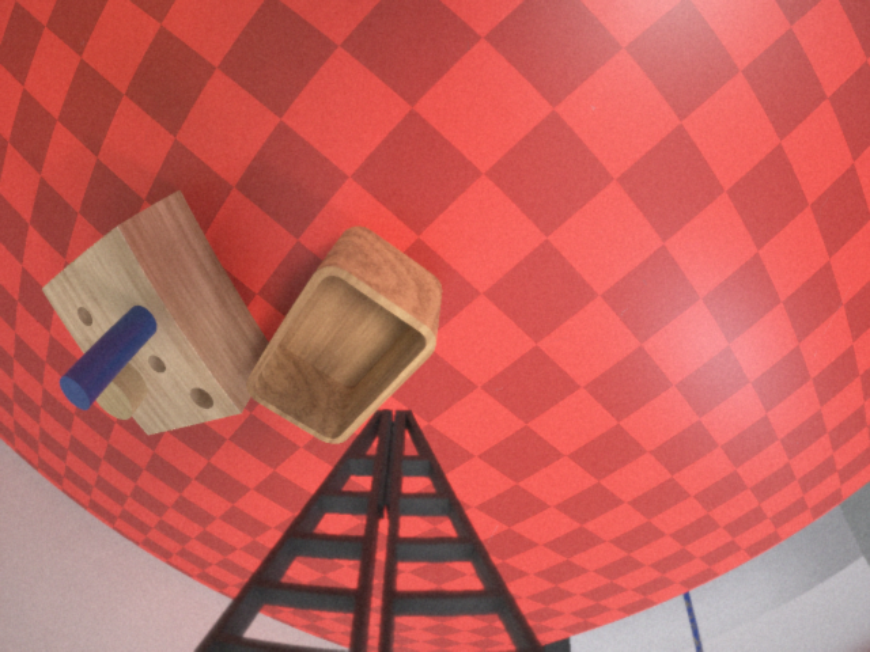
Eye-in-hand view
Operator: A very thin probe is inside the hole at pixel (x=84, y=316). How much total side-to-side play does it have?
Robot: 1.1cm
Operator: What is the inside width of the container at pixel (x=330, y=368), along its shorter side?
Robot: 4.9cm
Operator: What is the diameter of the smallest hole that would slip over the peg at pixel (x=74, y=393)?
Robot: 1.7cm
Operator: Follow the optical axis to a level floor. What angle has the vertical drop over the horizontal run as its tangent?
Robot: 57°
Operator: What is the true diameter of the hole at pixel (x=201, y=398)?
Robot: 1.4cm
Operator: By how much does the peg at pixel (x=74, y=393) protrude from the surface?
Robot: 5.3cm
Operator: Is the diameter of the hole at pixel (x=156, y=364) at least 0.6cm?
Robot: yep
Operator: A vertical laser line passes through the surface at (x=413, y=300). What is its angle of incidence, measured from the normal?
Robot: 90°
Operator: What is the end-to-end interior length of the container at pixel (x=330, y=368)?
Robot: 8.2cm
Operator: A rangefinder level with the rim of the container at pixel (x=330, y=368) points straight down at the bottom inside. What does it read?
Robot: 4.1cm
